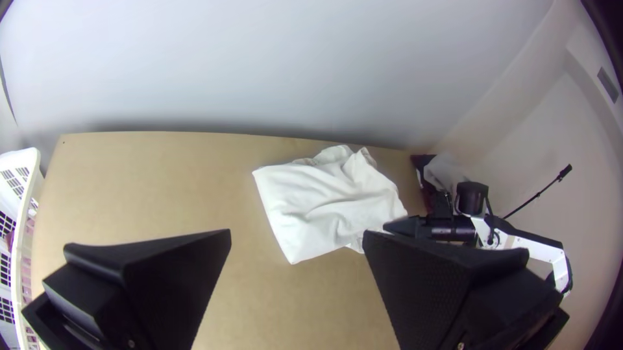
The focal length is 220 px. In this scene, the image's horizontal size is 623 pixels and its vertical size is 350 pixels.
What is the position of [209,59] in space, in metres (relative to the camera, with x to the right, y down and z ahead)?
(-0.198, -0.275, 0.433)

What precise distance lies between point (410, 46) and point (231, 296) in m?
0.74

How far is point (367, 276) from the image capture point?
428mm

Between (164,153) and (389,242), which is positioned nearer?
(389,242)

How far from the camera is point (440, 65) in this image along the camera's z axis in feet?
1.87

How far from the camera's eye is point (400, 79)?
2.004 ft

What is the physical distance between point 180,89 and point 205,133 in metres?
0.15

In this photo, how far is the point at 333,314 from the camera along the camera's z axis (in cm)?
35.5

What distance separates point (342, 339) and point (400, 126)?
79.4 centimetres

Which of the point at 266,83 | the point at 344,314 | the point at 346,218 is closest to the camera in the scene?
the point at 344,314

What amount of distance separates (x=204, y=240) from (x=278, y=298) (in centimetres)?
31.6

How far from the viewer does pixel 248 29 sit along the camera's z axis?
1.305 feet

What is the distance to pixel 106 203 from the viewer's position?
29.9 centimetres

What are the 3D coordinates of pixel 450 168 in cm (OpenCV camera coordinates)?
(51.7, -3.7, 61.8)

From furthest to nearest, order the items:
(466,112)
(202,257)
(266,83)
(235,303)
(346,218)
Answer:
(466,112), (266,83), (346,218), (235,303), (202,257)

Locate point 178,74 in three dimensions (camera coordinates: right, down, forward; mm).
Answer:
(-278, -249, 440)

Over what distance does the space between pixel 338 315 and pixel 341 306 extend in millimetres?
19

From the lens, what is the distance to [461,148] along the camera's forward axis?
3.851ft

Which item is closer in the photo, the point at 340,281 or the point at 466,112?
the point at 340,281

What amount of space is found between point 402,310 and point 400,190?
628mm

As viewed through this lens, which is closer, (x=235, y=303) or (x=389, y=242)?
(x=389, y=242)

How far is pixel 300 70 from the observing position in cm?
52.6

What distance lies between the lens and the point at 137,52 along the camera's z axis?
347 mm
